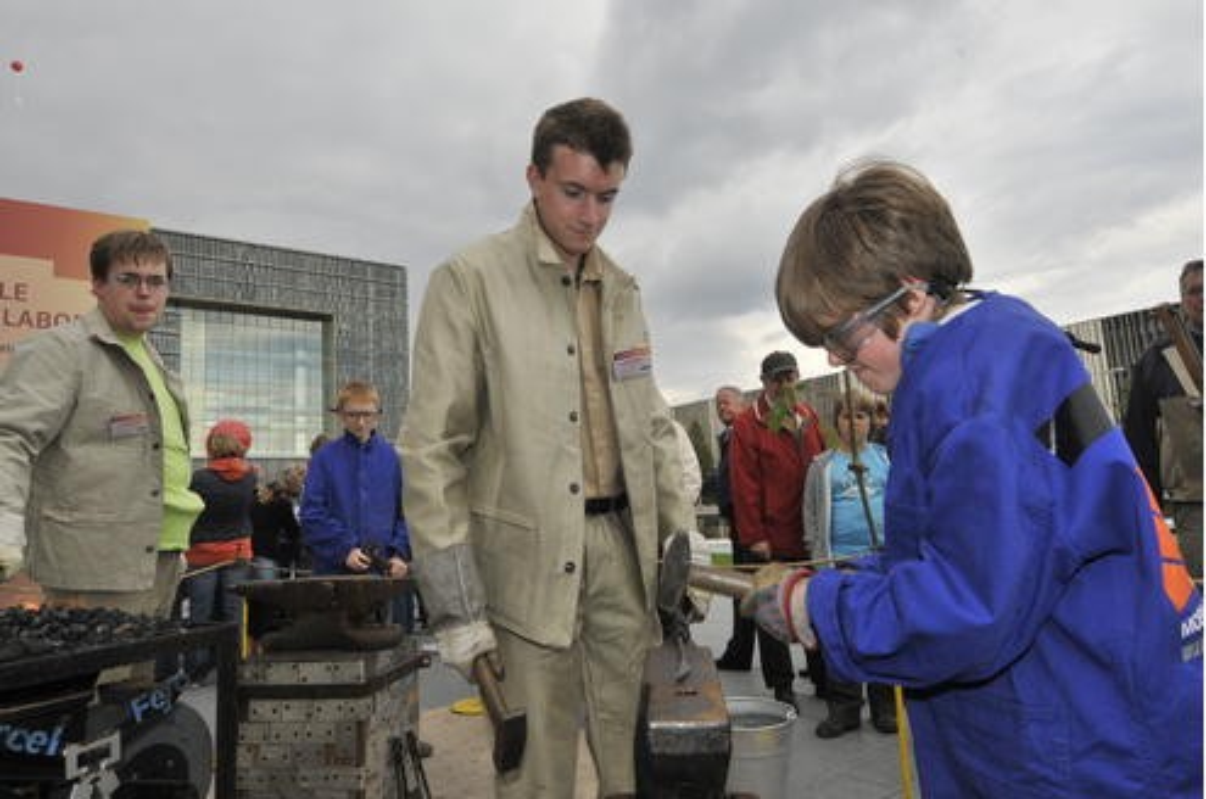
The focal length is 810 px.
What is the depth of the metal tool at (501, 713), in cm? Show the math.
Opposite edges: (487, 652), (516, 770)
True span across the line of sight ≈ 24.5 cm
Span in pixels = √((516 - 487)² + (770 - 652)²) = 122 px
Depth = focal length · true span / span in pixels = 810 · 24.5 / 122 = 162.7 cm
